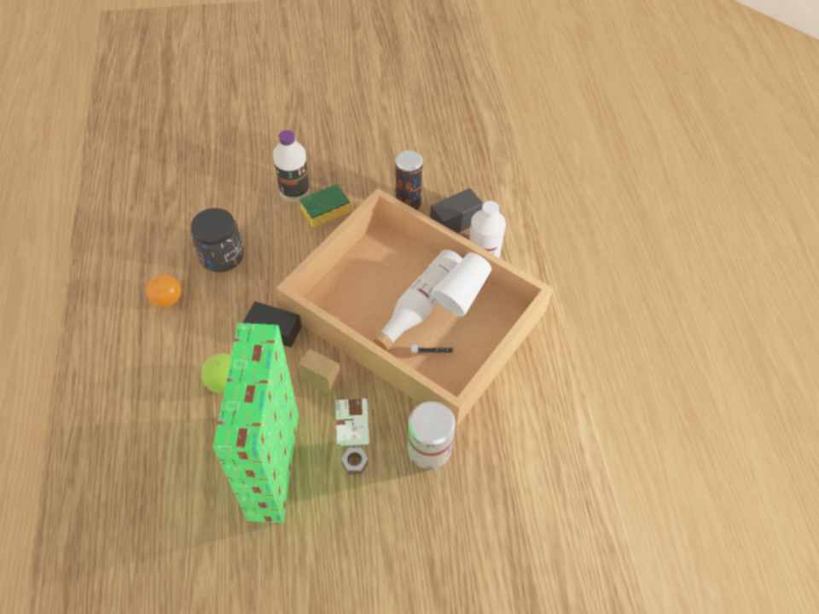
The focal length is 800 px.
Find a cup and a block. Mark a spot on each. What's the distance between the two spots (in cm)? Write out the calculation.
Cup: pixel (461, 284), depth ≈ 140.9 cm
Block: pixel (275, 316), depth ≈ 143.9 cm
Difference in the image plane ≈ 33.9 cm
Depth difference = 143.9 - 140.9 = 3.0 cm
Distance = √(difference in the image plane² + depth difference²) = √(33.9² + 3.0²) = 34.0 cm
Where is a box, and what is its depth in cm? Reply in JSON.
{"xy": [258, 423], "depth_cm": 104.9}
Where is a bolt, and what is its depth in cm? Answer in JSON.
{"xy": [429, 350], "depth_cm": 143.6}
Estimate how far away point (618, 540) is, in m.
1.269
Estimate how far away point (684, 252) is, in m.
2.715
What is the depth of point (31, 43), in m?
3.246
